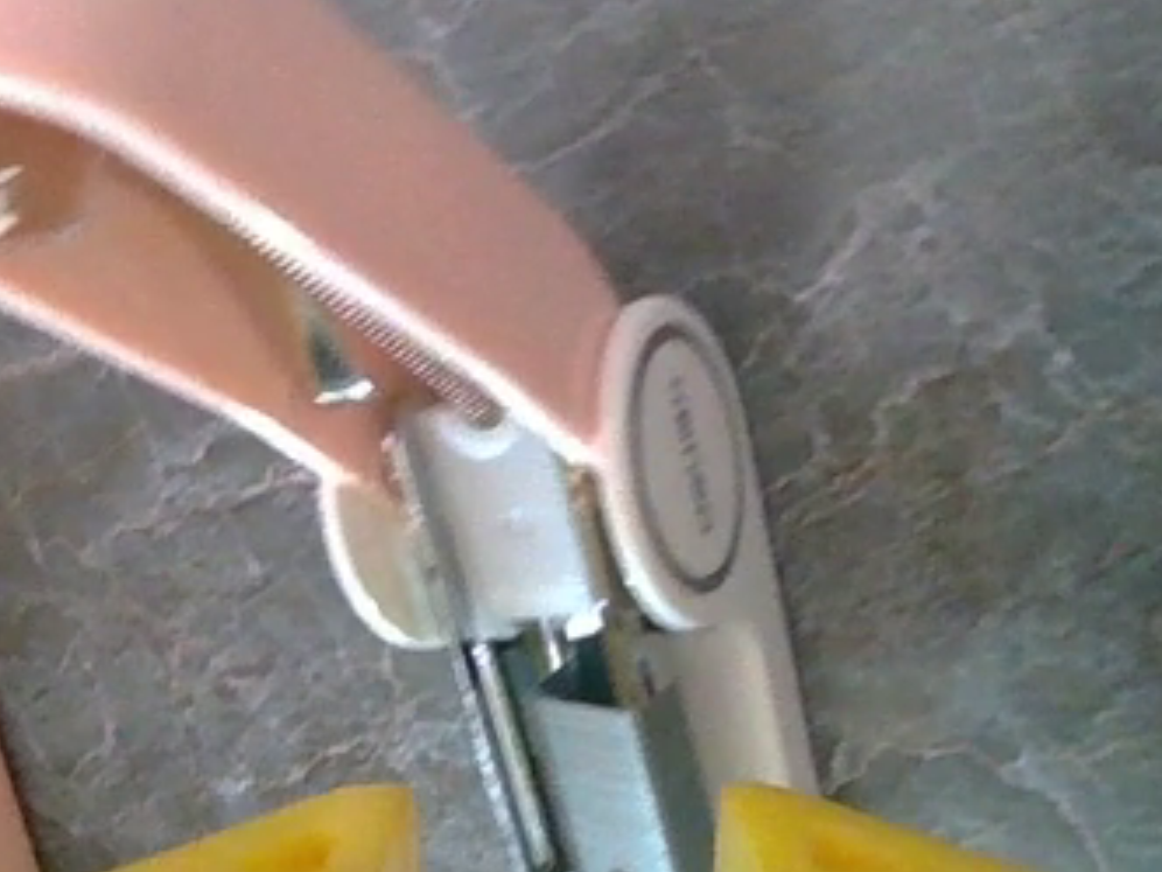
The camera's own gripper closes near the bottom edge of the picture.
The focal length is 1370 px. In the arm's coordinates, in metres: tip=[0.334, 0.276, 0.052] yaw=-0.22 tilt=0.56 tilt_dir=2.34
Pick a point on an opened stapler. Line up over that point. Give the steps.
Opened stapler: pixel (204, 173)
Going straight down, the gripper lands at: (656, 765)
Offset right in the image ≈ -0.006 m
Offset up in the image ≈ 0.047 m
Image right, in the arm's axes = (cos(yaw), sin(yaw)) = (cos(-0.22), sin(-0.22)) = (0.976, -0.218)
Image up, in the arm's axes = (-sin(yaw), cos(yaw)) = (0.218, 0.976)
Move = offset right × image right + offset up × image up = -0.006 × (0.976, -0.218) + 0.047 × (0.218, 0.976) = (0.004, 0.047) m
New position = tip + move = (0.334, 0.276) + (0.004, 0.047) = (0.338, 0.323) m
Length of the move = √(0.004² + 0.047²) = 0.047 m
Lined up before the move (within 0.02 m)? 0.047 ≥ 0.02, so no
